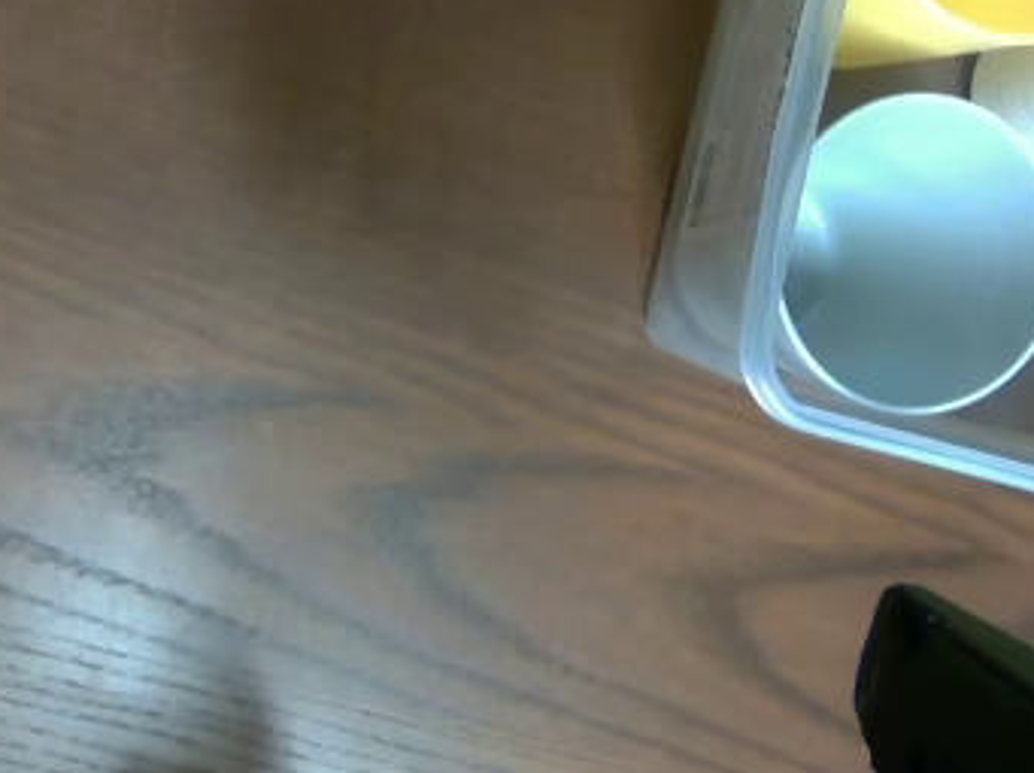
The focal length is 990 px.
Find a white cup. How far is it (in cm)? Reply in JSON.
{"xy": [926, 268], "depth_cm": 27.4}
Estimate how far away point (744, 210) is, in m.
0.235
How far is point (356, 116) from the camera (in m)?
0.307
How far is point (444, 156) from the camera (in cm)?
31.0
